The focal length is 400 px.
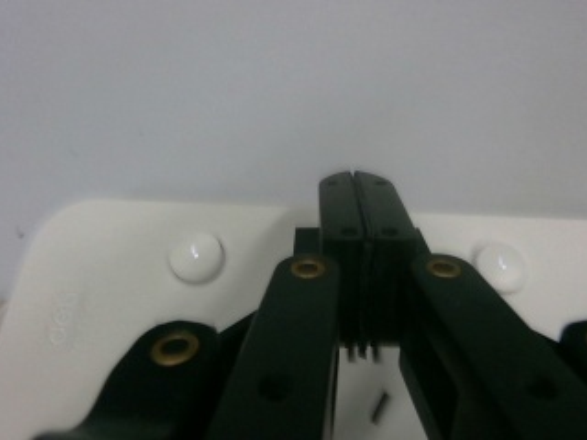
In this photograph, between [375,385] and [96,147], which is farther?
[96,147]

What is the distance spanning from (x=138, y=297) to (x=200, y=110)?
0.294ft

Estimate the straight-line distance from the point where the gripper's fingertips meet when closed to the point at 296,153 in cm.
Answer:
5.8

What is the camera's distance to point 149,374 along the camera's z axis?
56mm

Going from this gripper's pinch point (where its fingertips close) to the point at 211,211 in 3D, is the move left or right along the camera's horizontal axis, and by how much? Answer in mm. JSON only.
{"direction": "left", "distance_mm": 41}

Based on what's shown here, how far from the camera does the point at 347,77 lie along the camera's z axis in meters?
0.172

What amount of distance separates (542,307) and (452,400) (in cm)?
5.9

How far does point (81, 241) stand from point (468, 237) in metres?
0.107

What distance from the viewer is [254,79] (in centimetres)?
17.3

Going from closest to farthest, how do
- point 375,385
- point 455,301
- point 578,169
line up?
point 455,301 < point 375,385 < point 578,169

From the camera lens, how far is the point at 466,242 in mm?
109

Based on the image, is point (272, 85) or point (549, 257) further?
point (272, 85)

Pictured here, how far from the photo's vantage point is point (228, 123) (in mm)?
164

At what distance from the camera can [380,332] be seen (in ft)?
0.277

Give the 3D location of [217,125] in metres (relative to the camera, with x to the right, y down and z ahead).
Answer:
(-0.031, -0.038, 0.164)

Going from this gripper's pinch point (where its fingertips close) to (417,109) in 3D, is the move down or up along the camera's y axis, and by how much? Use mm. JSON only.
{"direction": "up", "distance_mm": 49}

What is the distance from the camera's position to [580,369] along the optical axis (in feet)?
0.177

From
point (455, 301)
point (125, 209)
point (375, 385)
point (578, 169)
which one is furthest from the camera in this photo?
point (578, 169)

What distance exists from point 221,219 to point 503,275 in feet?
0.260

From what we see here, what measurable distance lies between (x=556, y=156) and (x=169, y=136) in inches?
6.16

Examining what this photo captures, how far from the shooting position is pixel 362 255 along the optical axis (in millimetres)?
82

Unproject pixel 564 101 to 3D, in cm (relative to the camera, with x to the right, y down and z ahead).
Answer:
(11.7, -5.1, 16.3)

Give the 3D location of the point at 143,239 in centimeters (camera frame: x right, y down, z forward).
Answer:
(-4.1, 0.5, 11.2)

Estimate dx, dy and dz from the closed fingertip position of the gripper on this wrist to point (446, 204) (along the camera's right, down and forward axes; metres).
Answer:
(0.040, -0.008, 0.037)

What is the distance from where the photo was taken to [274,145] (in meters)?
0.160

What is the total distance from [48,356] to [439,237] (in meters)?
0.105

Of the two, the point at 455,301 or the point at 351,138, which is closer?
the point at 455,301
